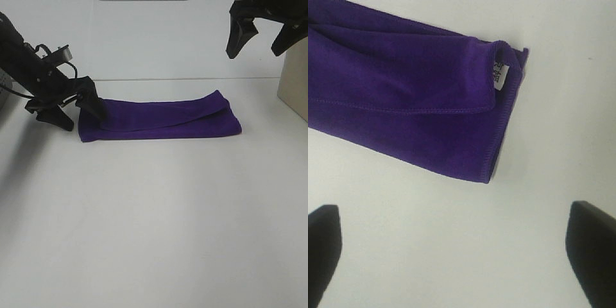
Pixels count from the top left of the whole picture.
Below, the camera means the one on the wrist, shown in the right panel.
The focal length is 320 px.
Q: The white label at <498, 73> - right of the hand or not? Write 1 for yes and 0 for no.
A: 1
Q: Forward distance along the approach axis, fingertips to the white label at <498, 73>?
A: ~0.189 m
